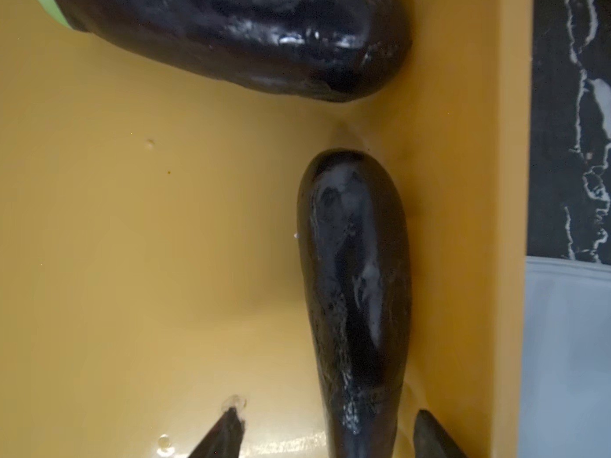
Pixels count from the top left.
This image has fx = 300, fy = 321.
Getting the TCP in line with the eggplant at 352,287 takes 1 cm to the right and 4 cm up.
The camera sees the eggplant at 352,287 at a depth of 9 cm.
